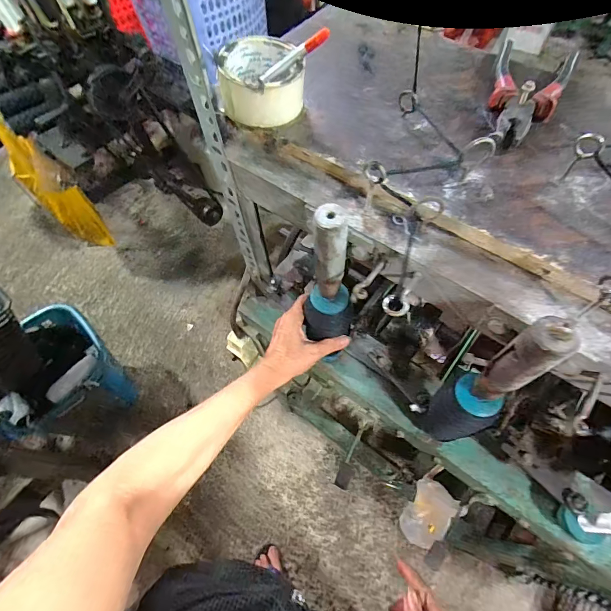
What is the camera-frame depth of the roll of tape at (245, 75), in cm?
40.3
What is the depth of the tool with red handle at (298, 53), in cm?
38.6
